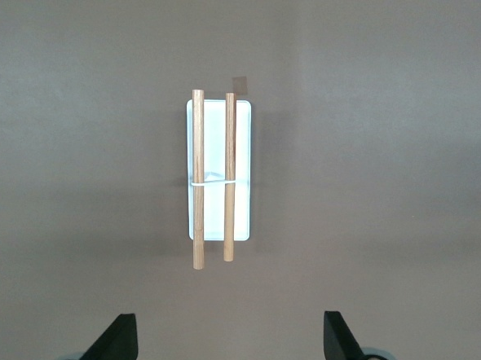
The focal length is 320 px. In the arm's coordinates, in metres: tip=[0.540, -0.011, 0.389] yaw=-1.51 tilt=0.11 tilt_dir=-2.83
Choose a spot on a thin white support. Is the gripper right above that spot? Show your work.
Thin white support: at (213, 183)
Where the gripper would land: (239, 191)
Offset right in the picture ≈ -0.035 m
Offset up in the picture ≈ 0.029 m
Picture right, in the arm's axes = (cos(yaw), sin(yaw)) = (cos(-1.51), sin(-1.51)) = (0.061, -0.998)
Picture up, in the arm's axes = (-sin(yaw), cos(yaw)) = (0.998, 0.061)
Move = offset right × picture right + offset up × picture up = -0.035 × (0.061, -0.998) + 0.029 × (0.998, 0.061) = (0.027, 0.037) m
New position = tip + move = (0.540, -0.011) + (0.027, 0.037) = (0.567, 0.026) m
Distance to move = √(0.027² + 0.037²) = 0.046 m
Lined up (within 0.02 m)? 0.046 ≥ 0.02, so no
